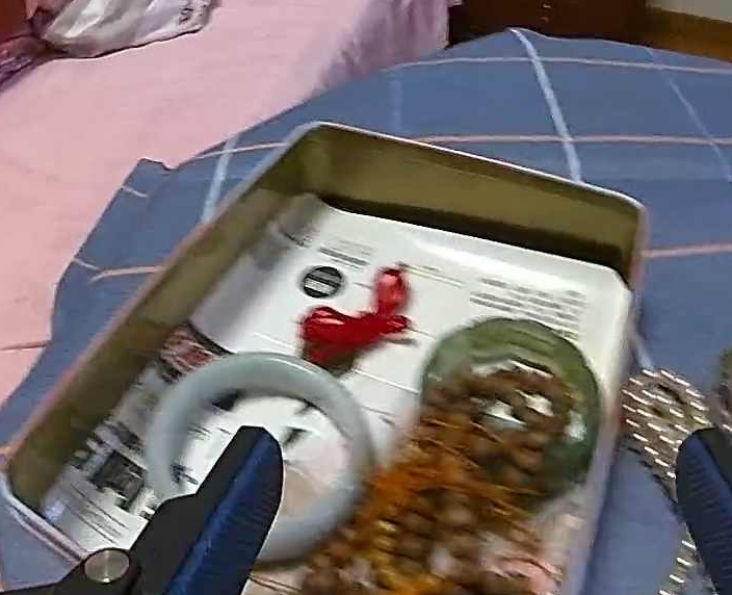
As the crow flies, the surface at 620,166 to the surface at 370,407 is 19.1 cm.
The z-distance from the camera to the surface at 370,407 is 22.0 cm.
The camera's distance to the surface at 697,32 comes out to 180.0 cm.
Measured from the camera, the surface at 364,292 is 26.0 cm away.
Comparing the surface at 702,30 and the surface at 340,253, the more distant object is the surface at 702,30.
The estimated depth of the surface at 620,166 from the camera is 31.1 cm.
